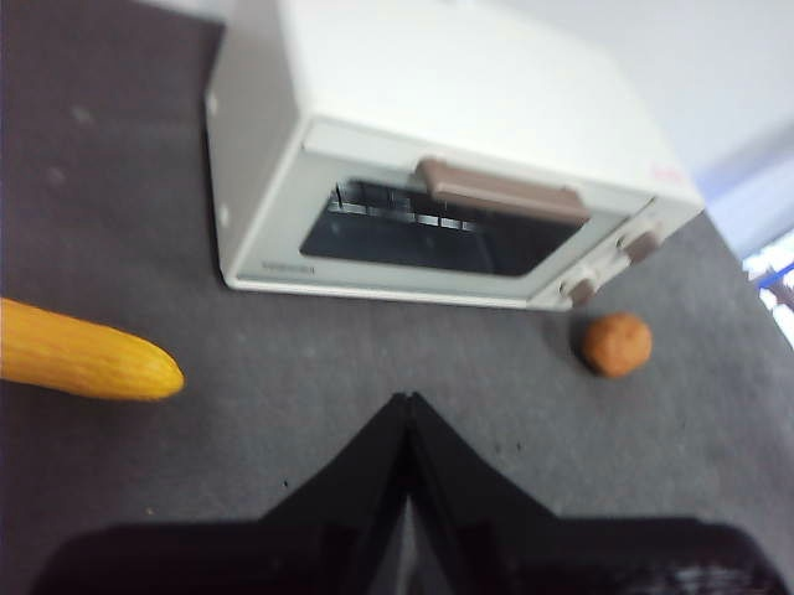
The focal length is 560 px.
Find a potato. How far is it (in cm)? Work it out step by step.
Pixel: (615, 345)
Edge pixels: (590, 363), (644, 323)
Apparent size = √((644 - 590)² + (363 - 323)²) = 67 px
Physical size ≈ 7.4 cm
Depth = focal length · physical size / apparent size = 560 · 7.4 / 67 = 61.9 cm
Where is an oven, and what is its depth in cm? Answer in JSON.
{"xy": [447, 172], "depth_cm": 34.6}
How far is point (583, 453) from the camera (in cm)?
53.8
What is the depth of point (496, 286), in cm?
52.7
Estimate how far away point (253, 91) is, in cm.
37.5
